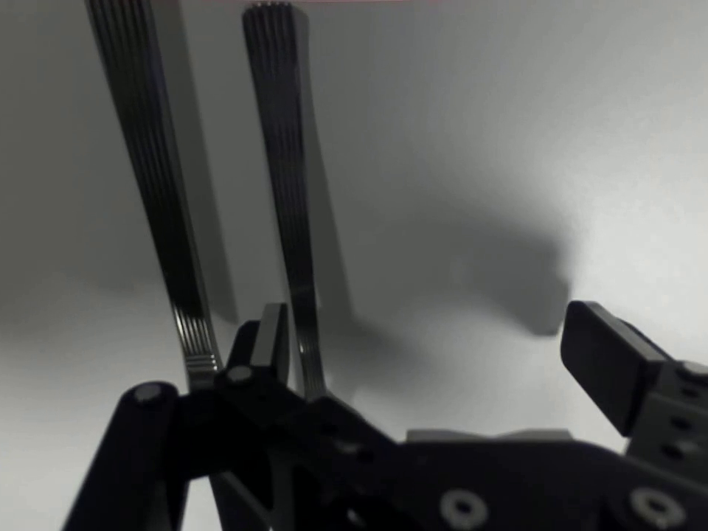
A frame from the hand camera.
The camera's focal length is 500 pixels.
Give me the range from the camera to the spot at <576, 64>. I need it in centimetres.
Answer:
14 cm, roughly.
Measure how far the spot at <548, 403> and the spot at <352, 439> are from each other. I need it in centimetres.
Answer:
~11 cm
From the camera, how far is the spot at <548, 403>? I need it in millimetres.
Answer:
It's roughly 179 mm from the lens.
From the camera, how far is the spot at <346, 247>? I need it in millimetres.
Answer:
155 mm.
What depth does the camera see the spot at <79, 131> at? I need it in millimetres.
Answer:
The depth is 138 mm.
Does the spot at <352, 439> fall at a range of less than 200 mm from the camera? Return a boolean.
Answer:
True
